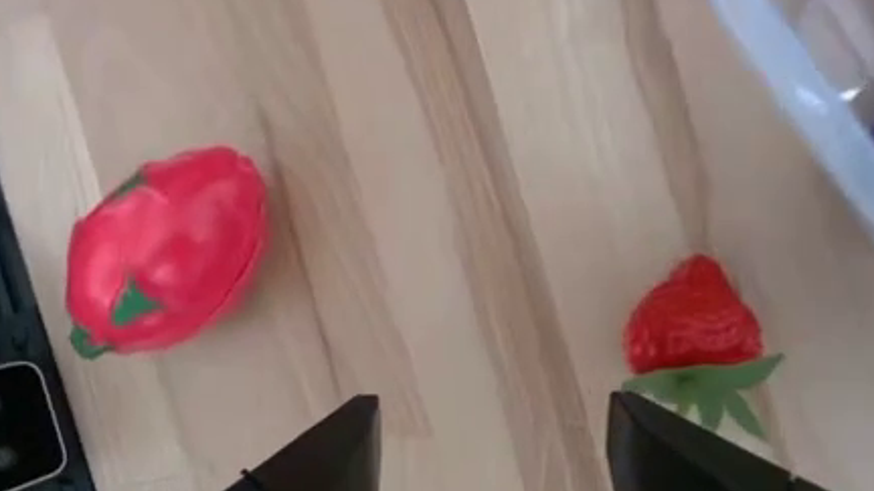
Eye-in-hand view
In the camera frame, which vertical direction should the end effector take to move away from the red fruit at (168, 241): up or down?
Down.
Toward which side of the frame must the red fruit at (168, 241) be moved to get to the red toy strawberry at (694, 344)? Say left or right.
Right.
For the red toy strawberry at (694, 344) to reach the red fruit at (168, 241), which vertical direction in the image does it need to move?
Up.
